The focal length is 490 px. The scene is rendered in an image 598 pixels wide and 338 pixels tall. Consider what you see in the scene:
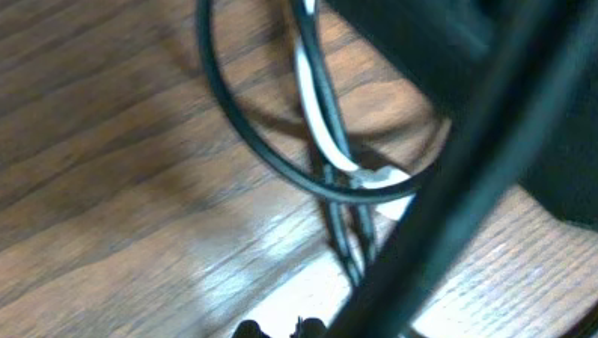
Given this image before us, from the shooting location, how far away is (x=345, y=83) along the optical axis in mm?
154

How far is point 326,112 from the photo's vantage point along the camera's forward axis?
0.151 metres

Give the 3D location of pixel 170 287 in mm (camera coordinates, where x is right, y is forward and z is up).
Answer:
(-39, 147, -36)

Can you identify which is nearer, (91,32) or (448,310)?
(91,32)

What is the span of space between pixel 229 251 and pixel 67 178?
52 mm

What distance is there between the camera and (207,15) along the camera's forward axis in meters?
0.141

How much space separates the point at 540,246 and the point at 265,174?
0.101 m

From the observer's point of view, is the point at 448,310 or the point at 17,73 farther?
the point at 448,310

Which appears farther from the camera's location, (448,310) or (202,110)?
(448,310)

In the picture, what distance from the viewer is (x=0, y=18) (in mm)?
131

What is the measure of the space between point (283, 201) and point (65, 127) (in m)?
0.067

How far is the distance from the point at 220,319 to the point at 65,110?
0.077 meters

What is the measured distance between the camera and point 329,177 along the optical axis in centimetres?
15.5

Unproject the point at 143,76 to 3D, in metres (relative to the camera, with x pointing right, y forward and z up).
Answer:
(-0.045, 0.141, 0.027)

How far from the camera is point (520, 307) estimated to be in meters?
0.174

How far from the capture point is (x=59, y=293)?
0.140 metres

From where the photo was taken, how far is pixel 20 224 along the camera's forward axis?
136 millimetres

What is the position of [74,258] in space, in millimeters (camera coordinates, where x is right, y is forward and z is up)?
(-66, 140, -26)

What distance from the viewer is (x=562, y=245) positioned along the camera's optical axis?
0.176 meters

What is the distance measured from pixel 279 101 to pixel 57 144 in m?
0.065

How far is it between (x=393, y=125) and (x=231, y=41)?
0.188 feet
